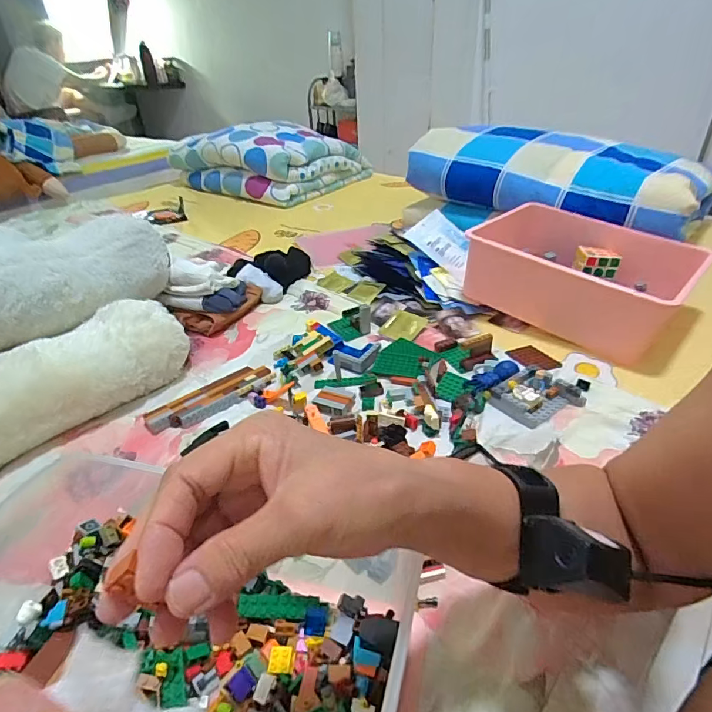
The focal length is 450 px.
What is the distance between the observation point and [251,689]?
314 mm

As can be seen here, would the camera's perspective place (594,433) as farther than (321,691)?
Yes

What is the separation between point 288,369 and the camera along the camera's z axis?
653 mm

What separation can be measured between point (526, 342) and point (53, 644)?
24.89 inches

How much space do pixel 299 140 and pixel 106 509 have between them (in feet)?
3.965

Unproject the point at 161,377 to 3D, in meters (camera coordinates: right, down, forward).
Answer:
(-0.270, 0.030, 0.621)

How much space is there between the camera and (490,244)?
672 mm

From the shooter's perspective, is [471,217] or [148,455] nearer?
[148,455]

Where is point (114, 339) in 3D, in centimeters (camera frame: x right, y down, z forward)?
(-31.8, -2.1, 59.0)

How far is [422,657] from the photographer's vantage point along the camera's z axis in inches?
13.02

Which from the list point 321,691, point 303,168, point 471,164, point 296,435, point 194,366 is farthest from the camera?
point 303,168

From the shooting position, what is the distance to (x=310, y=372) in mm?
652

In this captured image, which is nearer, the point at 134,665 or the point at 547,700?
the point at 134,665

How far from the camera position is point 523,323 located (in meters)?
0.709

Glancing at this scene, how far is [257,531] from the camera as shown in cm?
17.9

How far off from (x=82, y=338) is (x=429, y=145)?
2.699 feet

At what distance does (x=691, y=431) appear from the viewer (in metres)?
0.242

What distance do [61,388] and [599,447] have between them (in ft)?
2.054

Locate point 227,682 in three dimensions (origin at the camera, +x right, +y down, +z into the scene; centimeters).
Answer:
(-9.0, 23.0, 31.5)

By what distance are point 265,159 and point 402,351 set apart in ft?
3.091

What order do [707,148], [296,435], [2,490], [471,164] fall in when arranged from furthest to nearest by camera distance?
1. [707,148]
2. [471,164]
3. [2,490]
4. [296,435]

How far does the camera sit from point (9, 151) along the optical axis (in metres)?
1.702

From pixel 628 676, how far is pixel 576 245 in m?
0.641
